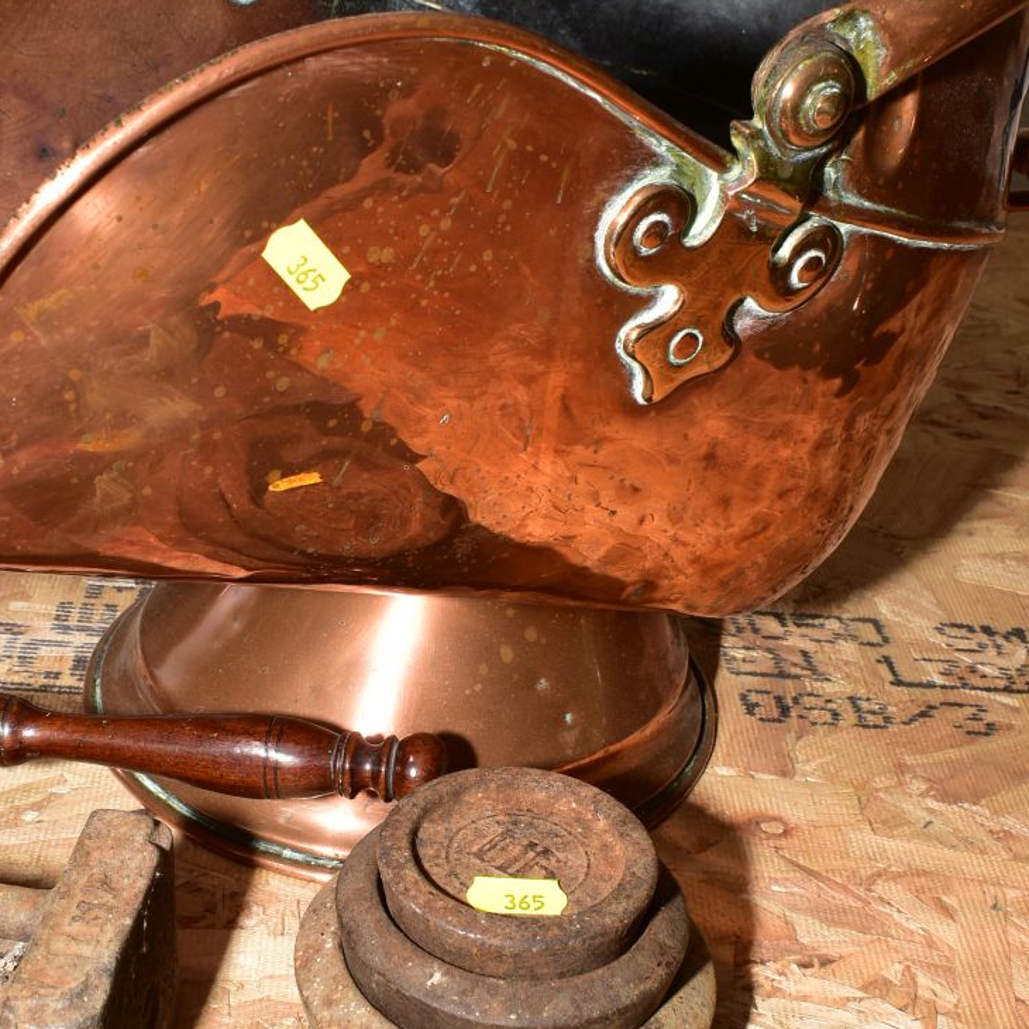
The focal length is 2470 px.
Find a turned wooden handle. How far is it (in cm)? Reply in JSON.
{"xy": [145, 742], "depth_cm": 79.5}
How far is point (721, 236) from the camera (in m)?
0.68
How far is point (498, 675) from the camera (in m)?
0.81
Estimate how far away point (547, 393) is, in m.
0.70
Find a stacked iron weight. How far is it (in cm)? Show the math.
Location: (505, 973)
Opposite edges: (298, 938), (713, 983)
Apparent size = sqrt((713 - 298)^2 + (983 - 938)^2) = 417 px
Actual size: about 12.1 cm
Depth = focal length * actual size / apparent size = 2470 * 12.1 / 417 = 71.7 cm
